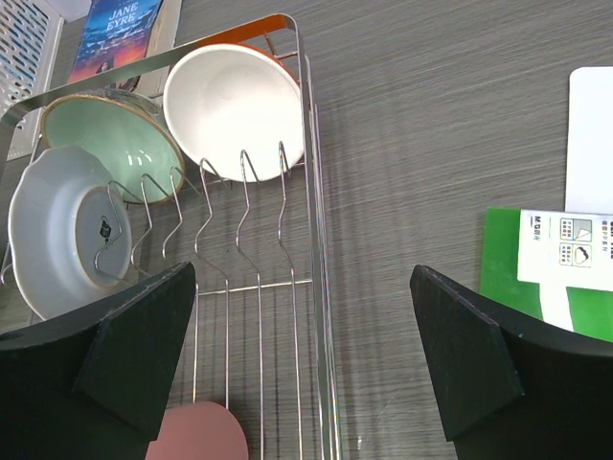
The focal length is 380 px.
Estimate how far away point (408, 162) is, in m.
0.333
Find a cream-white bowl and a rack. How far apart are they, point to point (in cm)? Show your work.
Cream-white bowl: at (64, 219), depth ≈ 26.6 cm
Rack: at (316, 296), depth ≈ 20.9 cm
Offset across the image ≈ 18.4 cm
Depth offset = 26.6 − 20.9 = 5.7 cm
Straight-line distance = √(offset across the image² + depth offset²) = √(18.4² + 5.7²) = 19.3 cm
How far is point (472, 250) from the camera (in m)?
0.291
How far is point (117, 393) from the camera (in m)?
0.090
